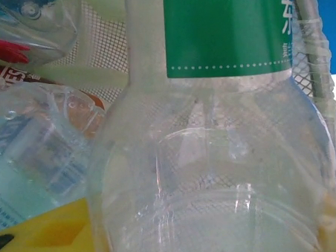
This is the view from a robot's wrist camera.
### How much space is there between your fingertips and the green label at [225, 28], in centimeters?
Approximately 5.5 cm.

